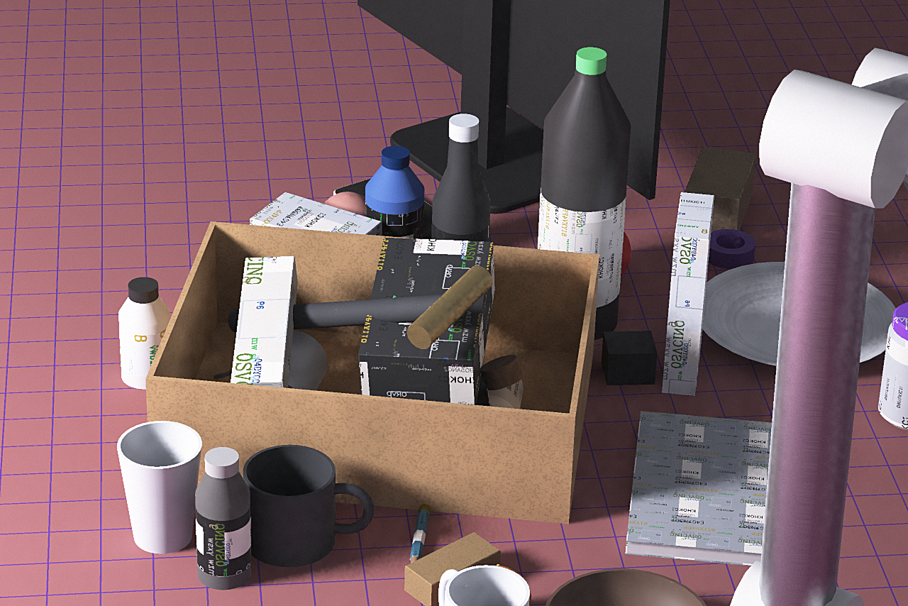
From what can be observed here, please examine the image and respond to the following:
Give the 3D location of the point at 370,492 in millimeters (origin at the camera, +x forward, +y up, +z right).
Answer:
(2457, -178, -78)

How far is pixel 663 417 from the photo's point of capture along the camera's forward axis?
257.8 centimetres

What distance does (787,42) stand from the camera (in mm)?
3354

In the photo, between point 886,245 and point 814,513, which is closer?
point 814,513

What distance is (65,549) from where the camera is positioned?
7.852 ft

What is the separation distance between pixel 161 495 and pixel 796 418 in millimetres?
640

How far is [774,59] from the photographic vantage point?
3.31 metres

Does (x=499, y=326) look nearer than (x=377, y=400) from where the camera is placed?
No

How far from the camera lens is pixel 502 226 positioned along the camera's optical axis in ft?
9.61

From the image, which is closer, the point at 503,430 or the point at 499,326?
the point at 503,430

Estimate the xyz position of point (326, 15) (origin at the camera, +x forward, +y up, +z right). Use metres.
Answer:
(3.386, 0.372, -0.165)

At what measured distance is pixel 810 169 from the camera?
1.86m

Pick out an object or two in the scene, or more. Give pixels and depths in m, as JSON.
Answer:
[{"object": "pencil", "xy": [420, 533], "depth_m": 2.413}, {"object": "box", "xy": [725, 184], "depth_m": 2.912}]

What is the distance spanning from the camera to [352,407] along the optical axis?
2.41m

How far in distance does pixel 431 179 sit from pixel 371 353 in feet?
1.92

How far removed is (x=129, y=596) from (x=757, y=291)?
0.82 m

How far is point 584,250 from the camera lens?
266.6 cm

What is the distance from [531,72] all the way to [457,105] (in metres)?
0.26
